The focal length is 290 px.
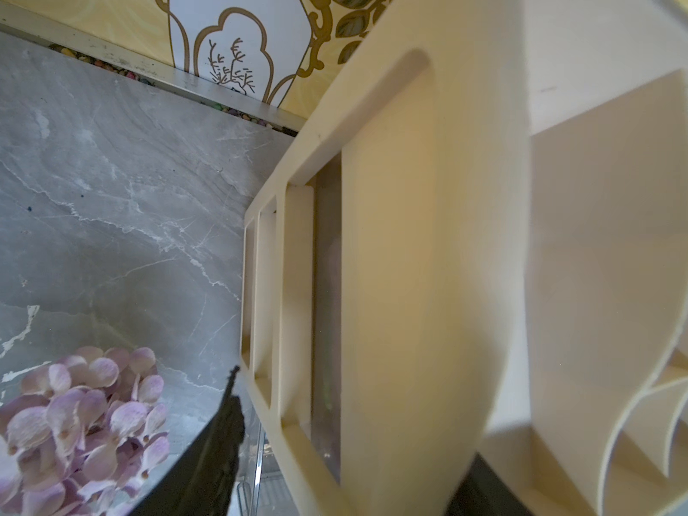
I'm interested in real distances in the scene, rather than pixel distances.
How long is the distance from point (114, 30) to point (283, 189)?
0.936 ft

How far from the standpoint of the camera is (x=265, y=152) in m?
0.33

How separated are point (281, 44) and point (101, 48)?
18.0cm

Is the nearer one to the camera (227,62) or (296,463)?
(296,463)

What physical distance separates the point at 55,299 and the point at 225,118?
226mm

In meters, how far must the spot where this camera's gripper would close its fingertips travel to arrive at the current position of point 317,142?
0.09

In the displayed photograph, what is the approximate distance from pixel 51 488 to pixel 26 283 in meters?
0.16

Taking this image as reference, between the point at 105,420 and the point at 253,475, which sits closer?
the point at 105,420

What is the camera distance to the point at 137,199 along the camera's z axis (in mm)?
262

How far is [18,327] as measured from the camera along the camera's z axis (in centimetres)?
21.5

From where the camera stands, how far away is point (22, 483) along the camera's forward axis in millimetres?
143

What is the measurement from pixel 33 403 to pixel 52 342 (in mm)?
104

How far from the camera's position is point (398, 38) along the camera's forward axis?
0.07 meters

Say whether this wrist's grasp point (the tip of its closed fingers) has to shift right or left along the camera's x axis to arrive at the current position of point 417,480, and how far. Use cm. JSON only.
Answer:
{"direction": "right", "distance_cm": 2.2}

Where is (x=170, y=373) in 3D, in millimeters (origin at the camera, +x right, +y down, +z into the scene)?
(-162, 100, 260)

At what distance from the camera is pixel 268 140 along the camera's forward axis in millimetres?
331

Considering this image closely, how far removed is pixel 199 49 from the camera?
282mm

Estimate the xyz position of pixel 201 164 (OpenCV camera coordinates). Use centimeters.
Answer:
(-15.1, -9.3, 29.2)

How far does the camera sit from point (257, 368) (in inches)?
8.09

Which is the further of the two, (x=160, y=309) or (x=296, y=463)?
(x=160, y=309)

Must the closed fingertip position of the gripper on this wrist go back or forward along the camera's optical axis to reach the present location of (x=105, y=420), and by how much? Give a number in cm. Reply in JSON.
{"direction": "forward", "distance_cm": 6.4}

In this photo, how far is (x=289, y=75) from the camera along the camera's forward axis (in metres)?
0.31

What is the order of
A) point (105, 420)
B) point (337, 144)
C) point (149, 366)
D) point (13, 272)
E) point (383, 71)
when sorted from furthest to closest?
point (13, 272), point (149, 366), point (105, 420), point (337, 144), point (383, 71)

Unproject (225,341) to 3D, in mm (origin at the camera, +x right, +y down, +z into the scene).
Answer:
(-120, 78, 286)

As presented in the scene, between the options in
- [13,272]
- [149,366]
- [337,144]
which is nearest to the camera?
[337,144]

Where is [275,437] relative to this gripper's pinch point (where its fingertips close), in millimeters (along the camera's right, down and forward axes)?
(-28, 37, 49)

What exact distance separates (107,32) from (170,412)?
0.35m
